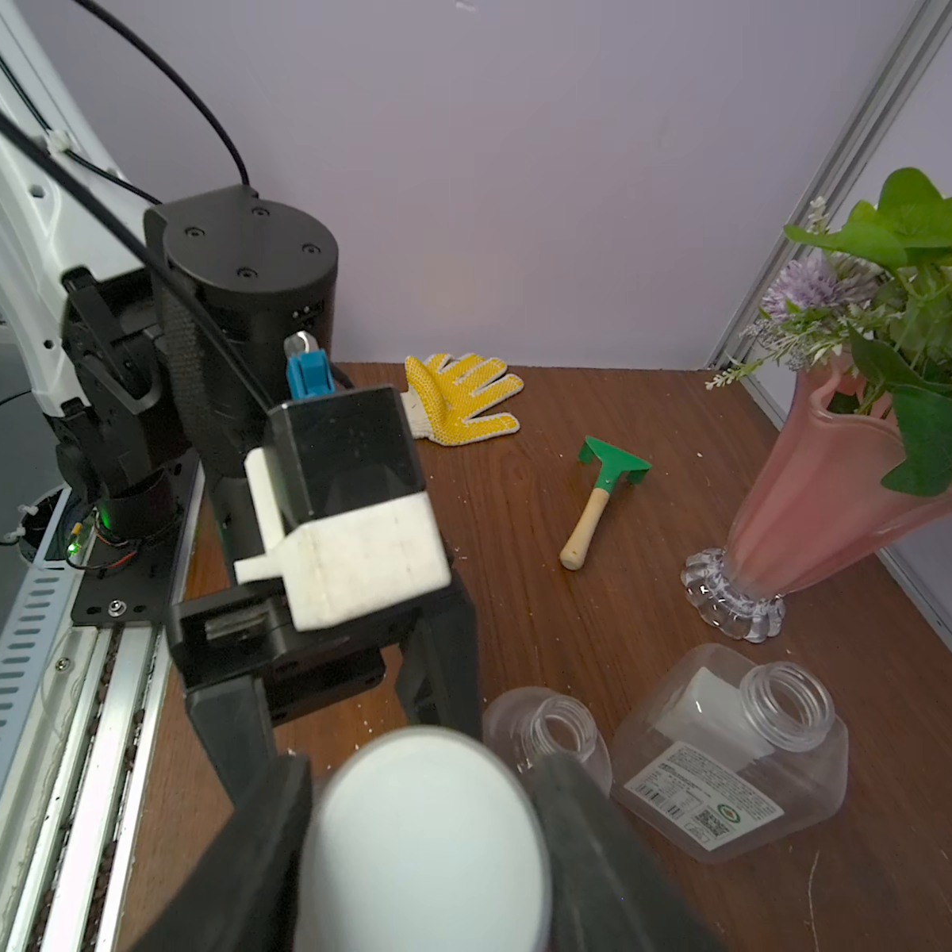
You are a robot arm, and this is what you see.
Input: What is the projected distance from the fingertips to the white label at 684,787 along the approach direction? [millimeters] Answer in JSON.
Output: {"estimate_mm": 154}
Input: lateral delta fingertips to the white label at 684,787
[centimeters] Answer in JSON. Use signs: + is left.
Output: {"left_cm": -17.2}
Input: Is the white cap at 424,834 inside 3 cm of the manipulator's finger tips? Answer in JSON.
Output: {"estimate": true}
